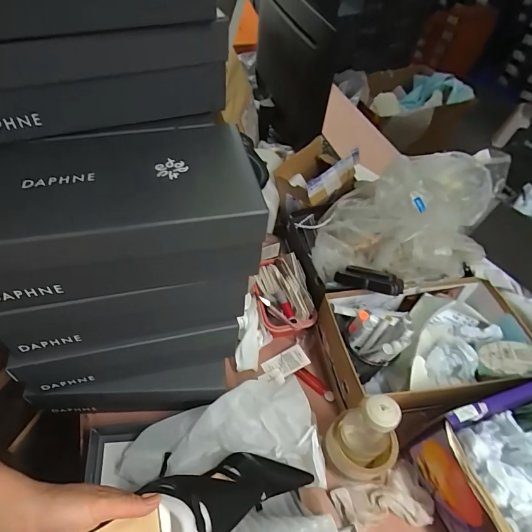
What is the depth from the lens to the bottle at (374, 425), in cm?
47.0
